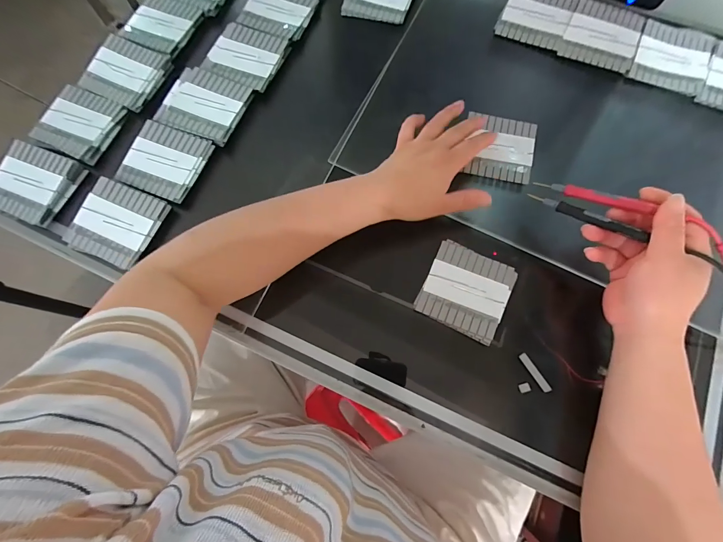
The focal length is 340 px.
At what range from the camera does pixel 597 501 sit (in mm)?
265

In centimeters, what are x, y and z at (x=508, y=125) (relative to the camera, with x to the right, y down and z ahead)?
(16.3, -16.2, 38.1)

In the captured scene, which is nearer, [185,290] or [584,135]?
[185,290]

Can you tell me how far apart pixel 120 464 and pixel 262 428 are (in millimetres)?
242

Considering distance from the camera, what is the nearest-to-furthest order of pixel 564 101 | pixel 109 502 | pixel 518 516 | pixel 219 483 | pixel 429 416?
pixel 109 502 → pixel 219 483 → pixel 429 416 → pixel 564 101 → pixel 518 516

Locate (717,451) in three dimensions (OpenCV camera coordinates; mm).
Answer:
(310, 158, 299)

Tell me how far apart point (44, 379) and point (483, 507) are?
1.535 ft

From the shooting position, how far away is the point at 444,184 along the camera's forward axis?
1.056 feet

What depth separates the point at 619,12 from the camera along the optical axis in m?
0.396

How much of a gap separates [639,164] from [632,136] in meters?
0.035

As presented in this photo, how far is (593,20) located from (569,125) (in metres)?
0.116

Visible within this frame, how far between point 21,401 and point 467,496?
1.506ft

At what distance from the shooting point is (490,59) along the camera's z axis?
407 millimetres

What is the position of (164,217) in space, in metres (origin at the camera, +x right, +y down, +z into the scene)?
(-0.204, -0.055, 0.357)

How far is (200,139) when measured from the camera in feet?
1.224

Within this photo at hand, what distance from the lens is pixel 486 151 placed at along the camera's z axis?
37.2 cm

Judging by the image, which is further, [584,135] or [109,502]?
[584,135]

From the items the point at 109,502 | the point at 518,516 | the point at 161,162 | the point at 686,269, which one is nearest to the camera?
the point at 109,502

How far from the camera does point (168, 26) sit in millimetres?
416

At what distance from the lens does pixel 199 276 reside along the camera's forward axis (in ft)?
0.865

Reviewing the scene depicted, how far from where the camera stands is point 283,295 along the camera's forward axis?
85.9 cm

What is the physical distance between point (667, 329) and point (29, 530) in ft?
1.218

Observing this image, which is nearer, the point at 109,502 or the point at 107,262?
the point at 109,502
